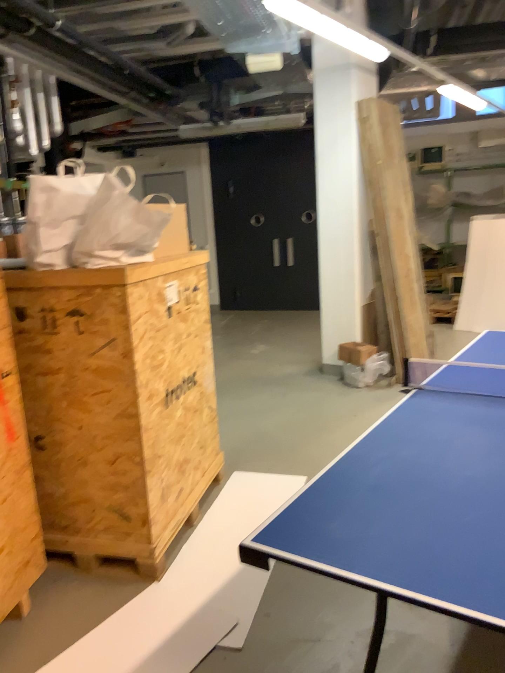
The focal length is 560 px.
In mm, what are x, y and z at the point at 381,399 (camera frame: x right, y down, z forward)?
(1060, 575, 4570)

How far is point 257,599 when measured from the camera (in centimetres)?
228

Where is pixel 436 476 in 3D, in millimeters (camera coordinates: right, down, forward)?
(552, 437, 1670)

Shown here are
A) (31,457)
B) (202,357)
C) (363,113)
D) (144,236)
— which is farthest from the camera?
(363,113)

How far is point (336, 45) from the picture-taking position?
146 inches

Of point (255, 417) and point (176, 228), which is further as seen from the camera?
point (255, 417)

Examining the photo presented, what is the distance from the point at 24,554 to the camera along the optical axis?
2352 mm

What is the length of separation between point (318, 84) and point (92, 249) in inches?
138

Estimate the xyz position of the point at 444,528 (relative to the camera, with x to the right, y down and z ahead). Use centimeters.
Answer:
(48, 50, 139)

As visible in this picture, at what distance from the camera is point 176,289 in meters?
2.83

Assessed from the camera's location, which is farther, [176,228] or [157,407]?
[176,228]

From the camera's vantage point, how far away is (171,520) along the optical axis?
2.76 metres

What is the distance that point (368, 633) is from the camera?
6.75ft

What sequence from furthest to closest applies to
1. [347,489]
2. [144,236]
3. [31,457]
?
[31,457]
[144,236]
[347,489]

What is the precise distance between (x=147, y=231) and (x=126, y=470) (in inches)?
39.8

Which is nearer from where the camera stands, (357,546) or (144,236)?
(357,546)

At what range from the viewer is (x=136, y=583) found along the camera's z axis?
2.45 m

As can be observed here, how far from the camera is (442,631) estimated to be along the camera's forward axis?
205cm

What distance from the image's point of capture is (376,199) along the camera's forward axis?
484cm

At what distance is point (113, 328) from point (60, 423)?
0.50 m

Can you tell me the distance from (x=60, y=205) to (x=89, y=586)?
1.64 meters

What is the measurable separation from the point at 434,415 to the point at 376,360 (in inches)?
110

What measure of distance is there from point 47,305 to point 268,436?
216 cm
